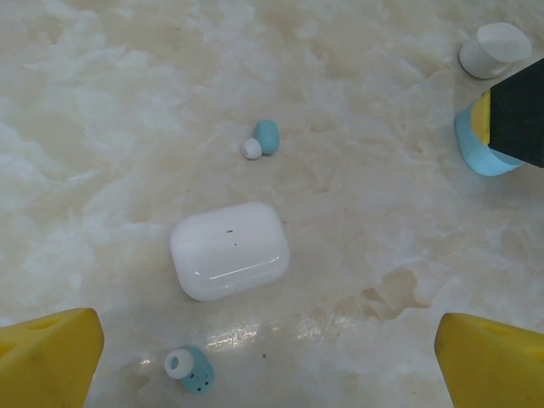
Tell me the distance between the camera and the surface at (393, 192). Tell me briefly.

Around 22.7 cm.

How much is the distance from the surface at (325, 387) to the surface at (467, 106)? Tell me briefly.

Roughly 22.0 cm in a straight line.

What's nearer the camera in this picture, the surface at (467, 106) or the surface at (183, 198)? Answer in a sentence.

Pretty sure it's the surface at (183, 198).

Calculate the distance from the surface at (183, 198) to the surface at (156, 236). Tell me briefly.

Straight line: 2.6 cm.

